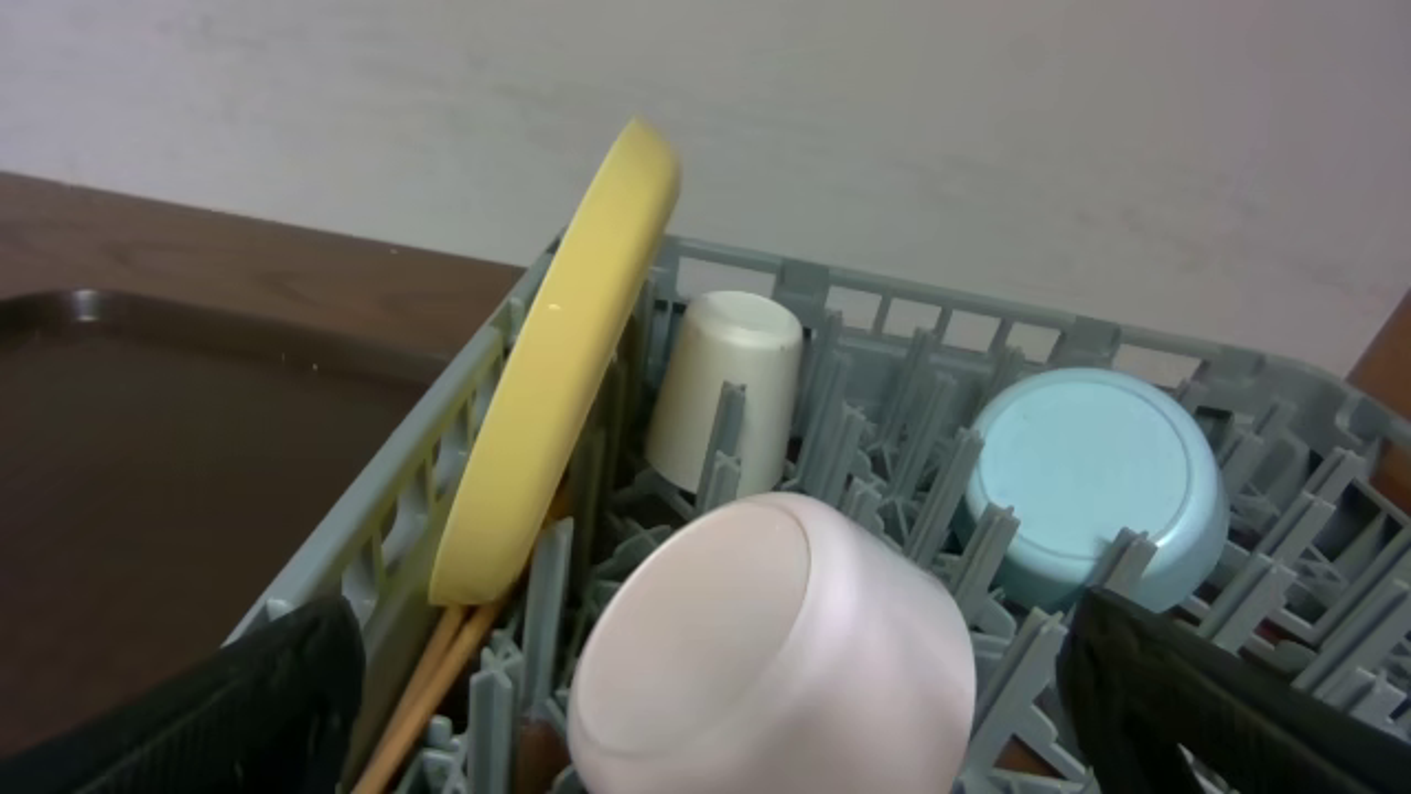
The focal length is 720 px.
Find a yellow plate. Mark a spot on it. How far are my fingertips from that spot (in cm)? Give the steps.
Where the fingertips would meet: pixel (697, 656), depth ≈ 9.5 cm
Yellow plate: pixel (589, 287), depth ≈ 17.9 cm
Ahead = object depth - fingertip depth = 17.9 - 9.5 = 8.4 cm
Right of the fingertips ≈ -2.7 cm
Down from the fingertips ≈ -6.1 cm
Straight-line distance = sqrt(ahead^2 + right^2 + down^2) = sqrt(8.4^2 + (-2.7)^2 + (-6.1)^2) = 10.7 cm
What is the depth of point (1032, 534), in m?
0.30
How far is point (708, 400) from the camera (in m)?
0.33
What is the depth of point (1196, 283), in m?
0.60
